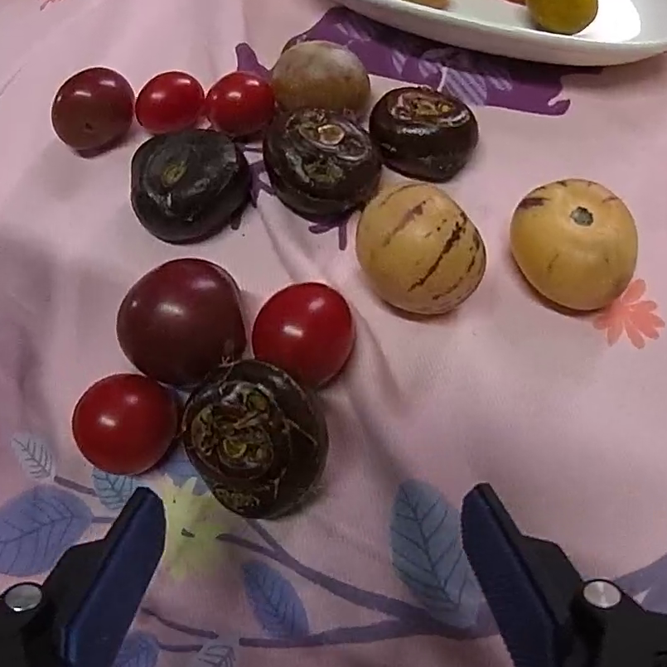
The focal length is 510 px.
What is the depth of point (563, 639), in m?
0.064
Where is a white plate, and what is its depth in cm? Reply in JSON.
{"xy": [637, 19], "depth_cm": 21.1}
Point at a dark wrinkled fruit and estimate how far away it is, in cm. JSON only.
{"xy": [256, 439], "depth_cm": 12.9}
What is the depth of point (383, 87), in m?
0.206
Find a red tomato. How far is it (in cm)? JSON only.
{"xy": [123, 421], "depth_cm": 13.9}
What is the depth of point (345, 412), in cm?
15.6
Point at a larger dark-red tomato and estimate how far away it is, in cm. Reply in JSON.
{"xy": [180, 320], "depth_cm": 13.9}
